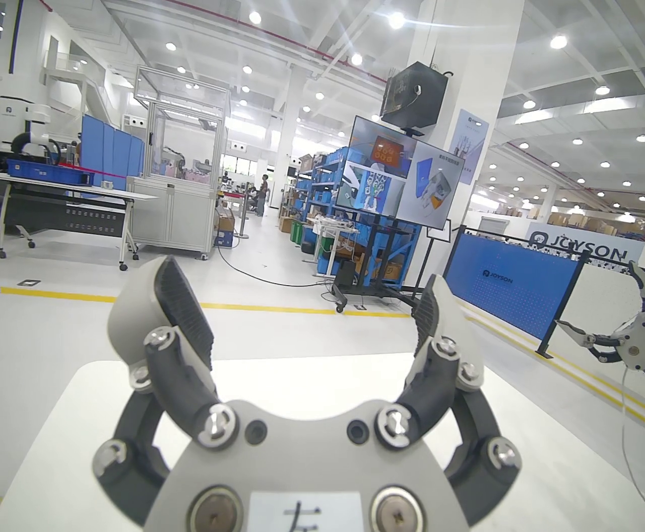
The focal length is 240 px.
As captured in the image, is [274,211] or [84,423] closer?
[84,423]

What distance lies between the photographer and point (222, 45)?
484.8cm

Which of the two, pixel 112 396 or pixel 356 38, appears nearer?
pixel 112 396

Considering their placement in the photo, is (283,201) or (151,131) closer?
(151,131)

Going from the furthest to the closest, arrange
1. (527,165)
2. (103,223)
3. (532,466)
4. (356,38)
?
(527,165) → (356,38) → (103,223) → (532,466)

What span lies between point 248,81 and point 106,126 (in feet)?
11.639

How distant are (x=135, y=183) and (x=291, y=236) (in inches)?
133.67

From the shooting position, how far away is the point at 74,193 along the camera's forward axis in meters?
2.226

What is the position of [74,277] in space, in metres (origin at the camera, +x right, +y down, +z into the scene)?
(-2.020, 0.094, 1.924)

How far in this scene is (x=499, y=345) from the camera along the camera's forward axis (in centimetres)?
253.0

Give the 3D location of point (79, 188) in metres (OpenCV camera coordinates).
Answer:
(-2.052, -0.682, 1.991)

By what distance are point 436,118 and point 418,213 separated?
1.588m

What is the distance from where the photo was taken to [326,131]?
6879 millimetres

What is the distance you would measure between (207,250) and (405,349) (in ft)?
8.307

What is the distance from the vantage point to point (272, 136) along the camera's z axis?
687.4 cm

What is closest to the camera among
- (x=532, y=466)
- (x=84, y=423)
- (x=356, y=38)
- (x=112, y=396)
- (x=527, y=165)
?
(x=84, y=423)

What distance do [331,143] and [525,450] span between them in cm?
768.1

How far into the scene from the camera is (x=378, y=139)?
2221mm

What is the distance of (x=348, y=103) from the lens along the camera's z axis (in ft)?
20.472

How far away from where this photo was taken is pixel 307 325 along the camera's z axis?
6.797ft

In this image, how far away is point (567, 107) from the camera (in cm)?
454.2

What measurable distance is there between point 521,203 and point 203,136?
8558 mm

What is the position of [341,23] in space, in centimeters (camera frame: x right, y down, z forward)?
(50.2, -432.9, 403.7)
